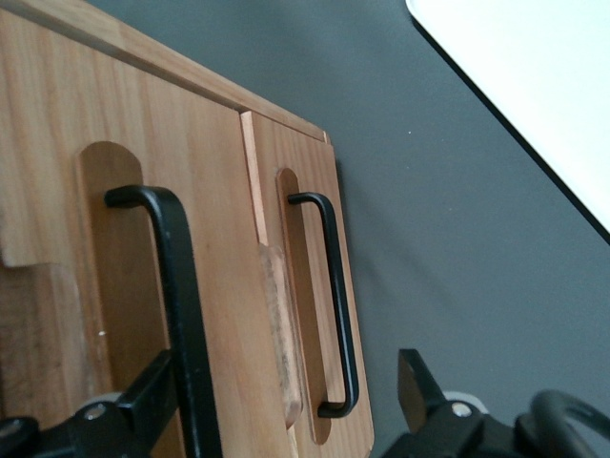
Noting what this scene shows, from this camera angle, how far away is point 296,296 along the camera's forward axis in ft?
0.890

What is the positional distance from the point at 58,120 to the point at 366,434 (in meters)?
0.361

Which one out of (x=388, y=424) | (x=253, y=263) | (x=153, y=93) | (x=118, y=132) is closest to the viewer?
(x=118, y=132)

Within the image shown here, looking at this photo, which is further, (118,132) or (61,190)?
(118,132)

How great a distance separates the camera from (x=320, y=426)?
0.892 feet

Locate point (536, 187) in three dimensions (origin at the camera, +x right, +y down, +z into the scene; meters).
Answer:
(0.199, -0.037, 0.319)

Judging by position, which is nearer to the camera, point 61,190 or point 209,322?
point 61,190

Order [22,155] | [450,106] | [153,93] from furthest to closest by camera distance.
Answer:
[450,106] → [153,93] → [22,155]

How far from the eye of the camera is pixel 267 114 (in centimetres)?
28.5

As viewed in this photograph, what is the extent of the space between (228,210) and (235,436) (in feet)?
0.408

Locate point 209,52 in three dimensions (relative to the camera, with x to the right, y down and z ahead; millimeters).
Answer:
(-128, -225, 466)

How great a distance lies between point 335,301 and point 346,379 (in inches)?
2.32

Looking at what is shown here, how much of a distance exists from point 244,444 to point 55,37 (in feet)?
0.678

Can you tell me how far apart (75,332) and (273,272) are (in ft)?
0.470

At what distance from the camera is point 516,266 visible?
330mm

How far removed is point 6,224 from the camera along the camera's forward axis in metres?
0.114

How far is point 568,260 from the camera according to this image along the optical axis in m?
0.312

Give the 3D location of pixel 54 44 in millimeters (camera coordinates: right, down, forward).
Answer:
(-98, -71, 139)

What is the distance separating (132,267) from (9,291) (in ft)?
0.141

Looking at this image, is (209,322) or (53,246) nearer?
(53,246)

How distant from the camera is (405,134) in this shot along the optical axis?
366mm

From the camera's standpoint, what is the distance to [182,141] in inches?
7.66

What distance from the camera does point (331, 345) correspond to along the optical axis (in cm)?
30.3
